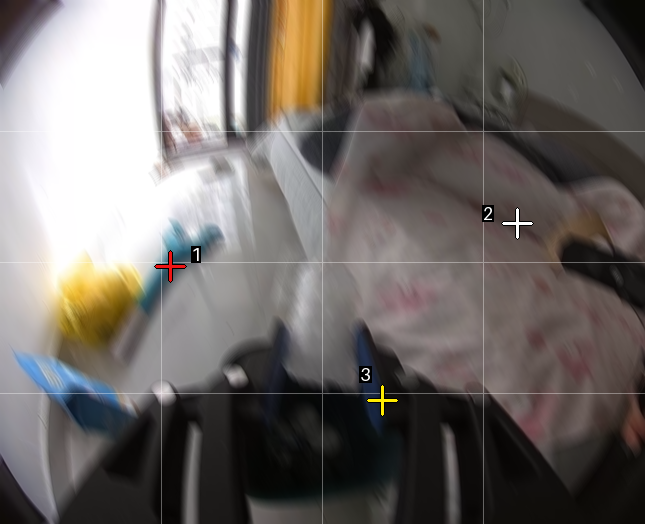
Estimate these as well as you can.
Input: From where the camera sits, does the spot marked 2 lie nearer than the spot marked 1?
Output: yes
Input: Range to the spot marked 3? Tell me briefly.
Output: I'd say 7.1 cm.
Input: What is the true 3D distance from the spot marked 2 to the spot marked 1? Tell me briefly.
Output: I get 98.8 cm.
